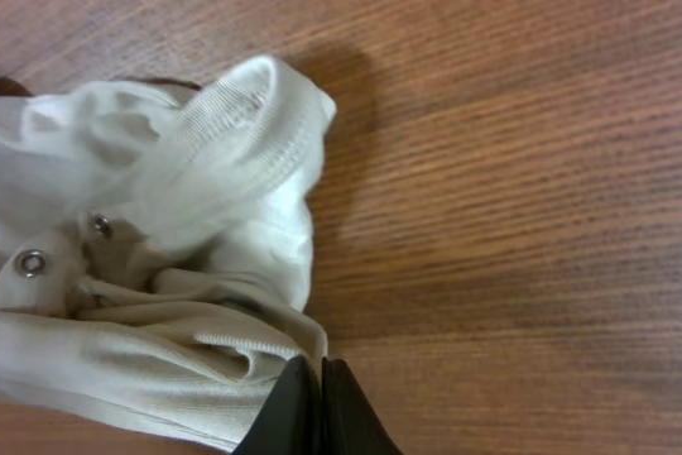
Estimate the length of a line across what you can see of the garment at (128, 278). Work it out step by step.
Actual size ≈ 12.5 cm
Endpoints: (127, 428), (130, 83)
Apparent size = √((130 − 127)² + (428 − 83)²) = 345 px
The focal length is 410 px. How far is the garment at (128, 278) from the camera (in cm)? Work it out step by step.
Distance from the camera = focal length × actual size ÷ apparent size = 410 × 12.5 ÷ 345 = 14.9 cm
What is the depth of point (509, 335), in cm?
13.1
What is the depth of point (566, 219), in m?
0.114
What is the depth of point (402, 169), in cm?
12.4
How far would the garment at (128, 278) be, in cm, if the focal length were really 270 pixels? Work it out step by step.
Distance from the camera = focal length × actual size ÷ apparent size = 270 × 12.5 ÷ 345 = 9.8 cm
